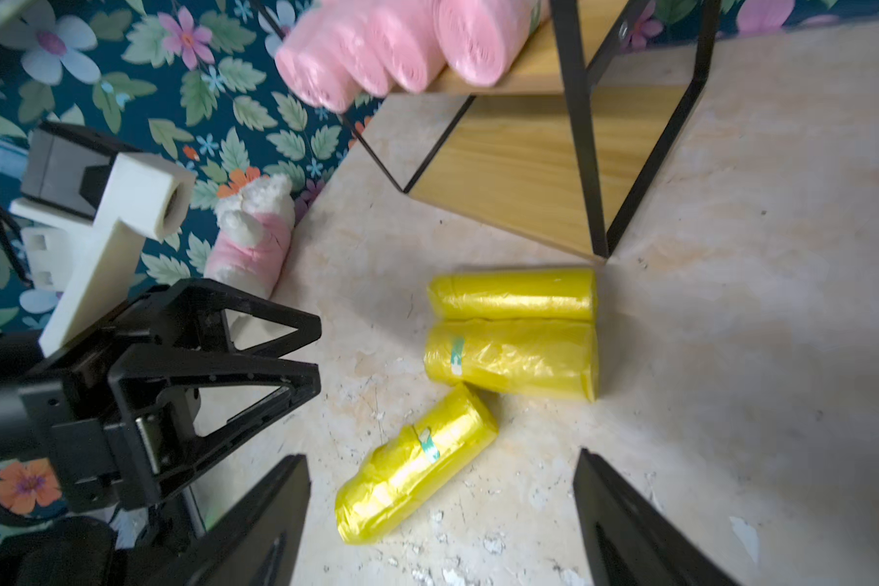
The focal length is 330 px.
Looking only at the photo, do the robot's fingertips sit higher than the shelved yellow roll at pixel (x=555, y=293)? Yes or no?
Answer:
No
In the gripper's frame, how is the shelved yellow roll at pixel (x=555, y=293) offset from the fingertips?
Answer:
94mm right, 32mm down and 164mm forward
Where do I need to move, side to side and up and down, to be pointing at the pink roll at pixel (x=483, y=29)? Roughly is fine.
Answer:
24mm right and 122mm up
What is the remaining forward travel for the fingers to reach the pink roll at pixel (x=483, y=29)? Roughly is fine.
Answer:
Roughly 139mm
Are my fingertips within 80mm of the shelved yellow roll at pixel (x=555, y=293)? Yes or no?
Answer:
No
